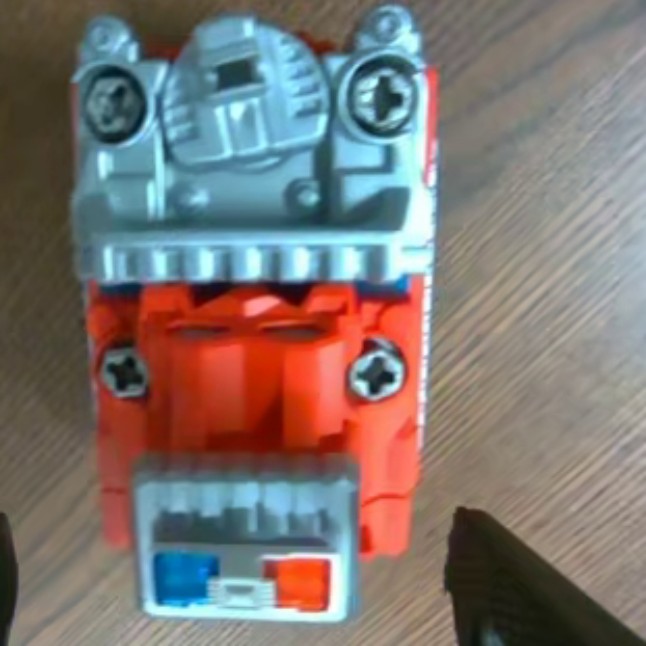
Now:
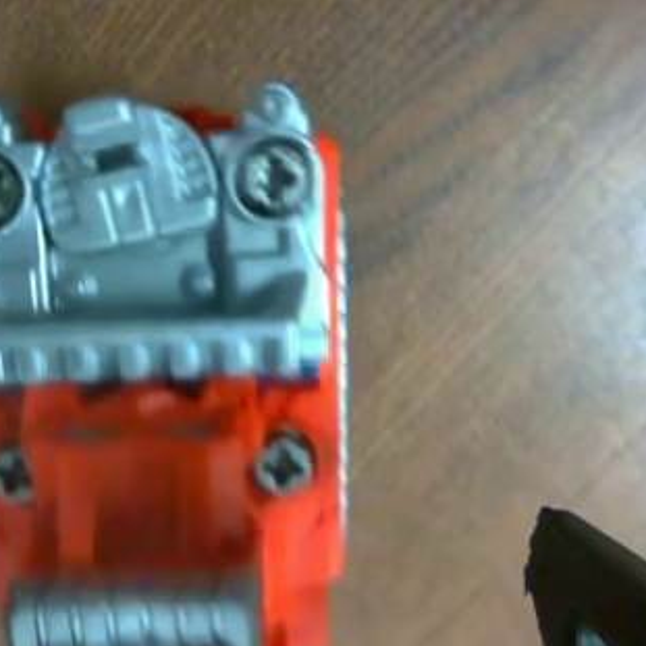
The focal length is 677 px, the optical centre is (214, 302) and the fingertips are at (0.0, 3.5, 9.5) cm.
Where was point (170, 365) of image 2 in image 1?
[279, 271]
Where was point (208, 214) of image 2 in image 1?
[318, 132]
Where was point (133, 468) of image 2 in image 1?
[241, 365]
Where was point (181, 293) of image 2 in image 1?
[287, 206]
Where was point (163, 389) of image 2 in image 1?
[268, 295]
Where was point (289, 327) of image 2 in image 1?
[393, 238]
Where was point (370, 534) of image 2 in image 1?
[439, 462]
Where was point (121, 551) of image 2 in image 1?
[230, 440]
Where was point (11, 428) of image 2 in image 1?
[124, 328]
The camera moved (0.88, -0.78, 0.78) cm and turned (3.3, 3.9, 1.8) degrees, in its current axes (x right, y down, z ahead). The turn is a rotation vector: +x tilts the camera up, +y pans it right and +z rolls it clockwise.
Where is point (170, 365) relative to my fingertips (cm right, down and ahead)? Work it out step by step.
Match in image 1: (279, 271)
Lens distortion: small
With the camera's turn undone = (279, 271) rotated by (-3.3, -3.9, -1.8) degrees = (232, 309)
Shift in x = 232 − 170 = 62 px
Pixels from centre = 232 − 214 = 18 px
Depth = (focal length × move right − pixels from centre × move ahead) ÷ shift = (677 × 0.88 − 18 × 0.78) ÷ 62 = (595.76 − 14.04) ÷ 62 = 581.72 ÷ 62 = 9.4 cm
Right of the camera = (x − centre x) × depth ÷ focal length = (170 − 214) × 9.4 ÷ 677 = -0.6 cm
Down from the camera = (y − centre y) × depth ÷ focal length = (365 − 302) × 9.4 ÷ 677 = 0.9 cm
Offset = (right, down, depth) − fingertips = (-0.6, 0.9, 9.4) − (0.0, 3.5, 9.5) = (-0.6, -2.6, -0.1) cm
Between the fingers? no
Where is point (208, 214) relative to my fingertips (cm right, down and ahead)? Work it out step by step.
Match in image 1: (318, 132)
Lens distortion: small
With the camera's turn undone = (318, 132) rotated by (-3.3, -3.9, -1.8) degrees = (266, 172)
Shift in x = 266 − 208 = 58 px
Pixels from centre = 266 − 214 = 52 px
Depth = (focal length × move right − pixels from centre × move ahead) ÷ shift = (677 × 0.88 − 52 × 0.78) ÷ 58 = (595.76 − 40.56) ÷ 58 = 555.2 ÷ 58 = 9.6 cm
Right of the camera = (x − centre x) × depth ÷ focal length = (208 − 214) × 9.6 ÷ 677 = -0.1 cm
Down from the camera = (y − centre y) × depth ÷ focal length = (214 − 302) × 9.6 ÷ 677 = -1.2 cm
Offset = (right, down, depth) − fingertips = (-0.1, -1.2, 9.6) − (0.0, 3.5, 9.5) = (-0.1, -4.7, 0.1) cm
Between the fingers? no
